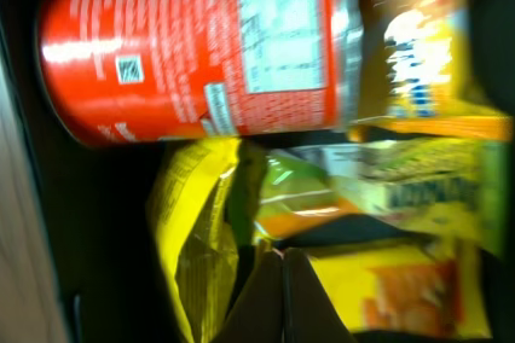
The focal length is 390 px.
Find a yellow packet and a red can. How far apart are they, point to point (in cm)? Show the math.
Yellow packet: at (185, 205), depth ~ 15.6 cm
Red can: at (201, 47), depth ~ 12.1 cm
Difference in the image plane ~ 5.7 cm
Depth difference = 15.6 - 12.1 = 3.5 cm
Total distance = sqrt(difference in the image plane**2 + depth difference**2) = sqrt(5.7**2 + 3.5**2) = 6.7 cm
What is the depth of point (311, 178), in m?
0.171
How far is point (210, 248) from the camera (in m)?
0.164
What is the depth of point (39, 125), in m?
0.126
